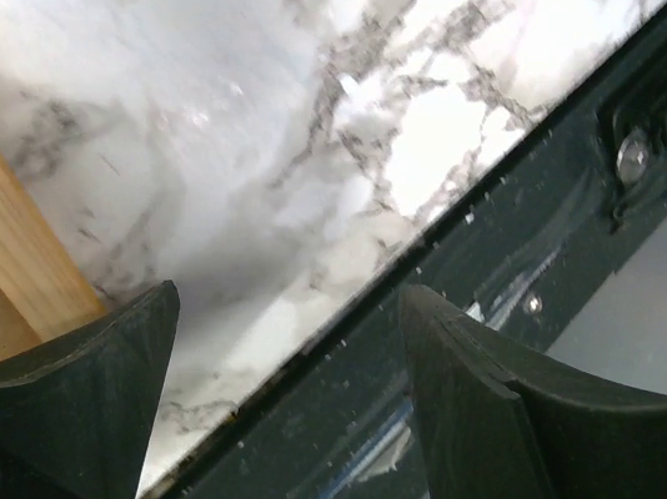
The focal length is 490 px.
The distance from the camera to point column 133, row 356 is 113 millimeters.
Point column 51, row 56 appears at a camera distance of 115 millimeters.
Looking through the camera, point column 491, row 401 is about 80 millimeters away.
